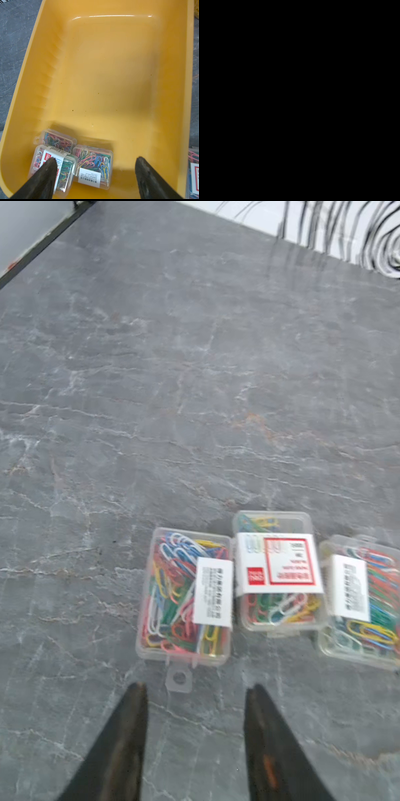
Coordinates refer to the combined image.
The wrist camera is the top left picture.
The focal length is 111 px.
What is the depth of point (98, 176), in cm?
17.5
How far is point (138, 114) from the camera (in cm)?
20.2
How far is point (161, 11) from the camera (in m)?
0.202
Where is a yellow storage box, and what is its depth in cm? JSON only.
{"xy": [112, 77], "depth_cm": 22.4}
